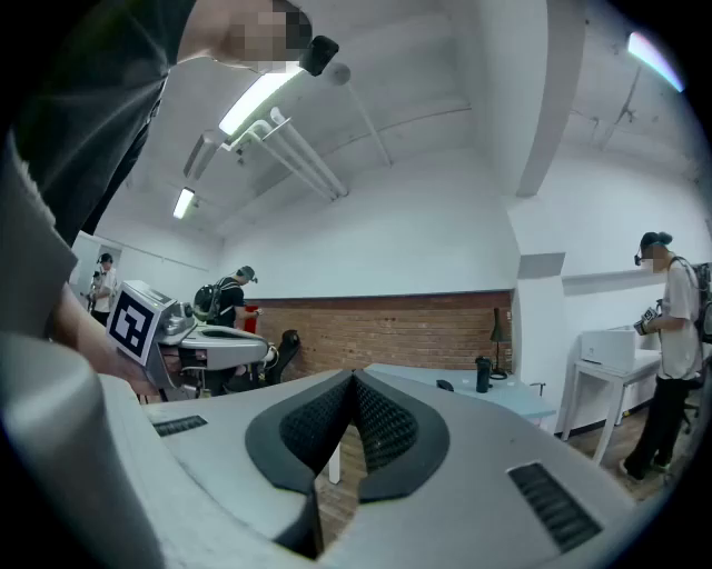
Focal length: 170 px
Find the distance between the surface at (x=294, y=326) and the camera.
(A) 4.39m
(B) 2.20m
(B) 2.20m
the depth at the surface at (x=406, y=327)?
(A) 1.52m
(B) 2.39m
(A) 1.52m
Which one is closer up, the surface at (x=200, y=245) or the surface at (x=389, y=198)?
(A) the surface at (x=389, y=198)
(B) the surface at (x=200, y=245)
(A) the surface at (x=389, y=198)
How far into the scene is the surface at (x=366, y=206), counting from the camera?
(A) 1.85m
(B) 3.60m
(A) 1.85m
